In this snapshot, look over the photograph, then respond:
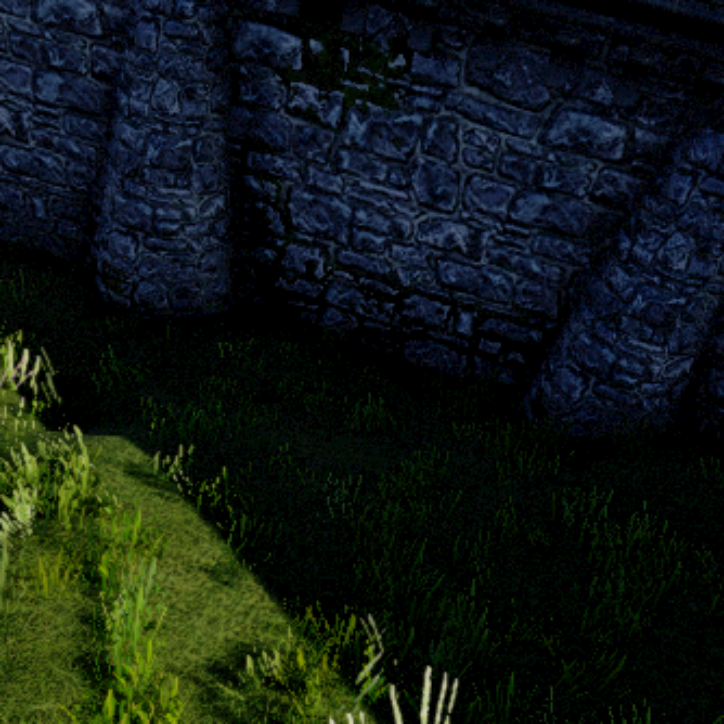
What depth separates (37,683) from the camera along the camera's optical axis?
4.86 metres

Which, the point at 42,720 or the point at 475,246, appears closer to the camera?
the point at 42,720

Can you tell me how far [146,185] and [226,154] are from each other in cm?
140

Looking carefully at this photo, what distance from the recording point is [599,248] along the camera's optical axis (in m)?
10.9

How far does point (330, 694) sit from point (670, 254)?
24.4 feet

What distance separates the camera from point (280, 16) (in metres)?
10.8

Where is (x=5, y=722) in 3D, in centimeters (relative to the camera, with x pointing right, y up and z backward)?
(-231, -237, -455)

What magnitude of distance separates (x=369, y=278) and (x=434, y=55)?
149 inches

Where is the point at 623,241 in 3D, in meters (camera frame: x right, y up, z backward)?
(3.87, 1.75, -10.11)

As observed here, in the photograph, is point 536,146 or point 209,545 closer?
point 209,545

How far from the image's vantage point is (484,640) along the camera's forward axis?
5803mm

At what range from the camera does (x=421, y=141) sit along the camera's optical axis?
36.1 ft

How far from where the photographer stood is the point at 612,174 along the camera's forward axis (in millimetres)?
10332

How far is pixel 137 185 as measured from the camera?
11.5 meters

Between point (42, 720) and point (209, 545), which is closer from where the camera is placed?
point (42, 720)

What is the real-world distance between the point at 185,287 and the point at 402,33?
528 centimetres

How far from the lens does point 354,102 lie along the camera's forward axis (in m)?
11.1

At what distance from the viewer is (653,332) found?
385 inches

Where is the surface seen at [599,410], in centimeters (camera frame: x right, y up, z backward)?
(363, -76, -1029)

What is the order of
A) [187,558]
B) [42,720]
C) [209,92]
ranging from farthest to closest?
[209,92]
[187,558]
[42,720]

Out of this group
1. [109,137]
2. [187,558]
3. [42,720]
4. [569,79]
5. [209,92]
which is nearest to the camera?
[42,720]

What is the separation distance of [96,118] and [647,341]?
987cm

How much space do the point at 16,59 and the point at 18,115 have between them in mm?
956
